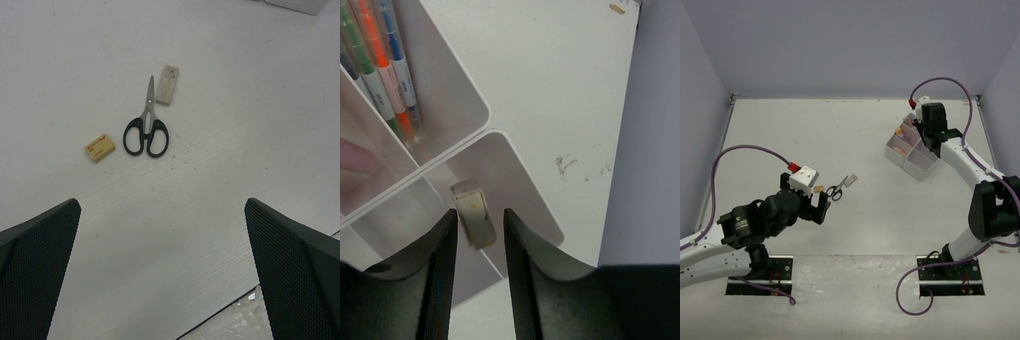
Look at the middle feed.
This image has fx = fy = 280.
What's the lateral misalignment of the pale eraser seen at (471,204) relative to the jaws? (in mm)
left 4
